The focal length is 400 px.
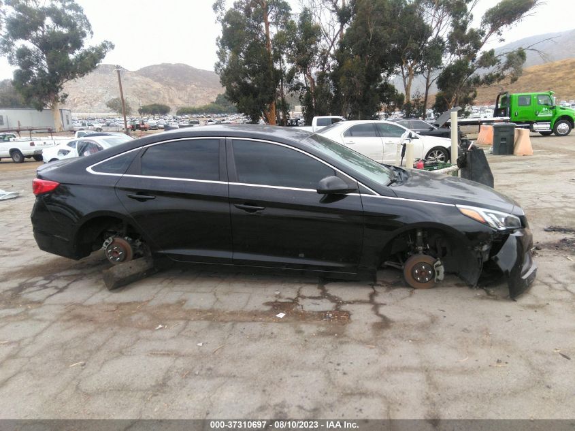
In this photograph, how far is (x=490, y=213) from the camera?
11.6ft

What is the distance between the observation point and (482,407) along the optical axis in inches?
91.9

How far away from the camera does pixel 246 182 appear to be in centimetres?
379

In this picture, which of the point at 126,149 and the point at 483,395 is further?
the point at 126,149

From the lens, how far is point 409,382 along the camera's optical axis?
2.56m

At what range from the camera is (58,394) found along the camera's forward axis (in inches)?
102

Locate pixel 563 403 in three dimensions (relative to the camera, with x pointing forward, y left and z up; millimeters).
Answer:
(2334, -1599, -1089)

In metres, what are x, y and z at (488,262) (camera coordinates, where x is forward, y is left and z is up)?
(3.76, -1.88, -0.44)

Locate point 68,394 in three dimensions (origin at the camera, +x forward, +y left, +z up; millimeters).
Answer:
(2578, 1404, -1147)

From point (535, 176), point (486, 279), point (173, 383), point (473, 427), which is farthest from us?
point (535, 176)

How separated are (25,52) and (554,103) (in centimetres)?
4802

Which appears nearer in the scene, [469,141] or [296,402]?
[296,402]

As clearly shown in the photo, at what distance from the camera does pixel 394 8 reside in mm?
26562

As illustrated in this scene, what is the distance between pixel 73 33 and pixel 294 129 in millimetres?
49892

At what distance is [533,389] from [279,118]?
2772 centimetres

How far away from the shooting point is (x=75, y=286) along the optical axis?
168 inches

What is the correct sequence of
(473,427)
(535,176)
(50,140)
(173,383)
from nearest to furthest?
(473,427), (173,383), (535,176), (50,140)

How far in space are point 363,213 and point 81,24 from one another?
52.0m

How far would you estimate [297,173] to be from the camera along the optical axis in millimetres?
3754

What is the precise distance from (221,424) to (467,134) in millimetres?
29440

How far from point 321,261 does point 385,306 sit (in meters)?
0.69

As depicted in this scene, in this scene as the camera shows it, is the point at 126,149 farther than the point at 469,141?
No

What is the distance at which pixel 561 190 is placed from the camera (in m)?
7.82
